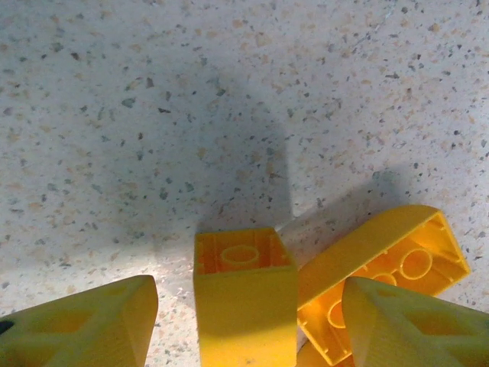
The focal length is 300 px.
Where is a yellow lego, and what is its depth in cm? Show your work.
Pixel: (245, 271)
Opposite edges: (195, 297), (296, 297)
Span in pixels = 296 - 195 = 101 px
Actual span ≈ 3.1 cm
Depth = focal length × actual span / span in pixels = 300 × 3.1 / 101 = 9.2 cm
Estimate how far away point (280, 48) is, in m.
0.104
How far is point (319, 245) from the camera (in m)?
0.125
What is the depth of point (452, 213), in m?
0.130
